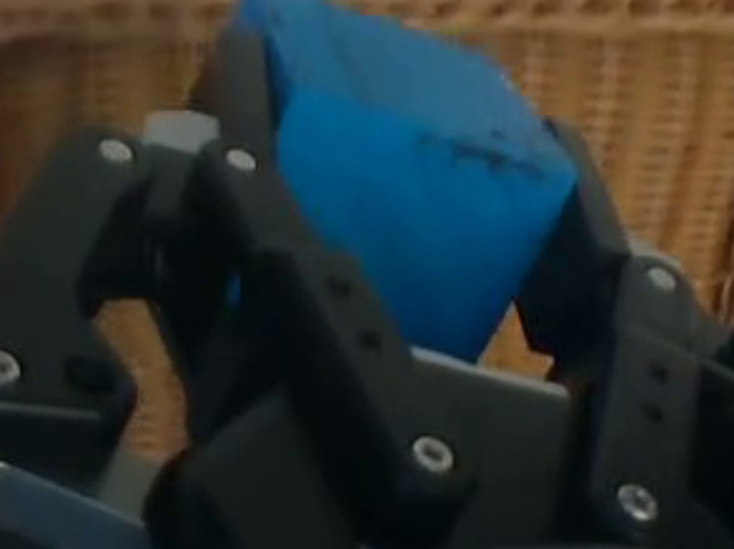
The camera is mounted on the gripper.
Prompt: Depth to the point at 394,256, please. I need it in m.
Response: 0.212m

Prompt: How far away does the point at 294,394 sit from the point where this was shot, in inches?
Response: 6.0in

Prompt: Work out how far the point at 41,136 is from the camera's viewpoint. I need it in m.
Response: 0.438m

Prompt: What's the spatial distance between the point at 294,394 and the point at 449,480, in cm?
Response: 2.3cm

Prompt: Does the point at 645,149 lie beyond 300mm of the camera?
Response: yes

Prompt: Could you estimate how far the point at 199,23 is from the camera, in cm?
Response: 37.5cm

